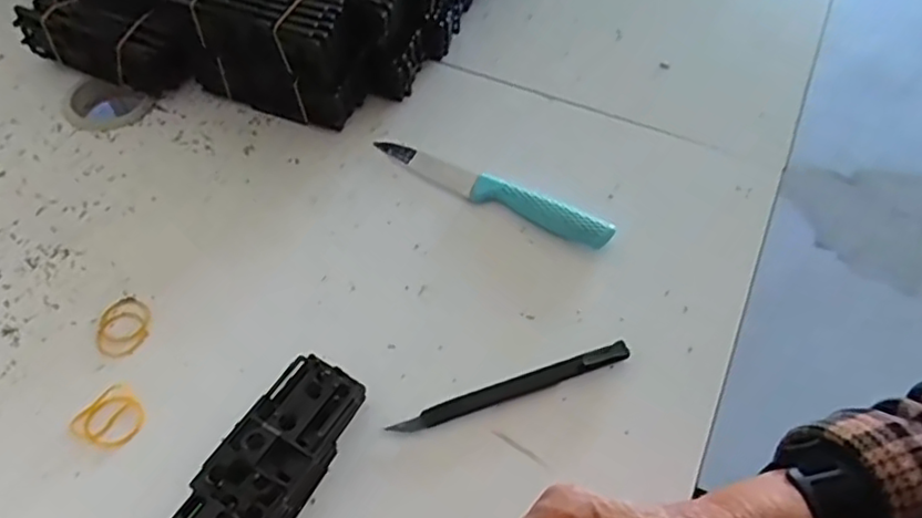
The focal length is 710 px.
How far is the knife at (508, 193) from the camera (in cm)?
49.4
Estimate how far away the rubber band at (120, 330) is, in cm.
43.2
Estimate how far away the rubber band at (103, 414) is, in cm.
39.7
